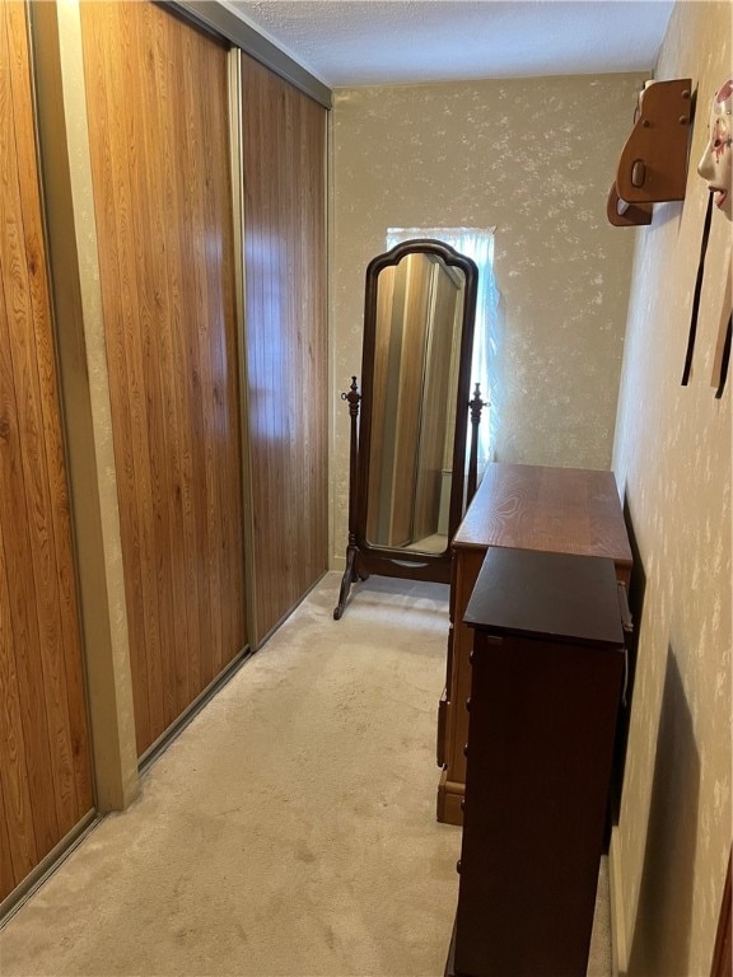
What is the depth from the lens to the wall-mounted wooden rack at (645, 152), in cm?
155.9
